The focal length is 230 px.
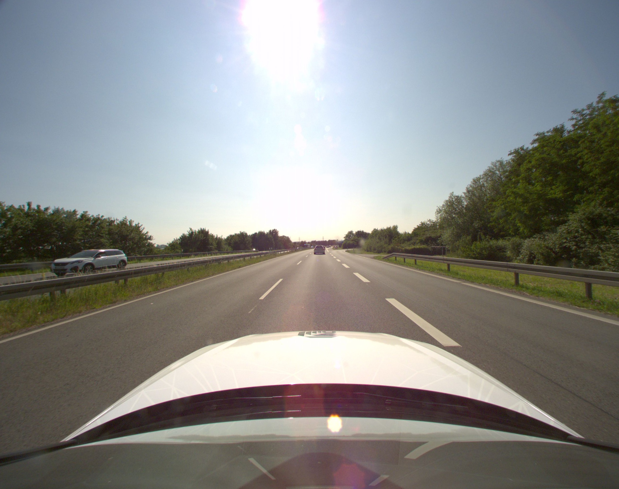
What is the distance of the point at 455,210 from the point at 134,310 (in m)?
37.0

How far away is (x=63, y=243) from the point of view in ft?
71.5

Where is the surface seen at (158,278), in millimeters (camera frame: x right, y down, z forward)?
(-6397, 1446, 9569)

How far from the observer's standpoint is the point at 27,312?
5.19 meters

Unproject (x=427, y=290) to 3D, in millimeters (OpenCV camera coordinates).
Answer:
(3721, 1523, 7572)

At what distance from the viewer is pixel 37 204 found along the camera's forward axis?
844 inches

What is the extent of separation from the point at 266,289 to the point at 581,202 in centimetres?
2173

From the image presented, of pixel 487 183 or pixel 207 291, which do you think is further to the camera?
pixel 487 183

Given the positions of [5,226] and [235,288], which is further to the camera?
[5,226]

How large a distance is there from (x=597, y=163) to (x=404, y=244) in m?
33.4

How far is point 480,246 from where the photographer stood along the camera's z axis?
22.0 metres

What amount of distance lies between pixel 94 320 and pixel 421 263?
16.3 m

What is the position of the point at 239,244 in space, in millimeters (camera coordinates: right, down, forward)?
(-24165, 468, 75091)

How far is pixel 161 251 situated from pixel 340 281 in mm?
36171

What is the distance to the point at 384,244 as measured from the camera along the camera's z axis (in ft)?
165

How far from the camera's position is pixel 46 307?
219 inches

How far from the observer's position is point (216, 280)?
34.0 feet

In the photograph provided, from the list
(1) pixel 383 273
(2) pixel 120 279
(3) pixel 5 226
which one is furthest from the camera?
(3) pixel 5 226

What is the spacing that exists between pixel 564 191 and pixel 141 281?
85.2ft

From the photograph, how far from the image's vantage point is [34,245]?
20.1m

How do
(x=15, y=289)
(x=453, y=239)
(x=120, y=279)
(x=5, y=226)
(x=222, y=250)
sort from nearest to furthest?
(x=15, y=289) < (x=120, y=279) < (x=5, y=226) < (x=453, y=239) < (x=222, y=250)

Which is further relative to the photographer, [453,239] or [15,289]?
[453,239]

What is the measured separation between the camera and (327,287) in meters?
8.28
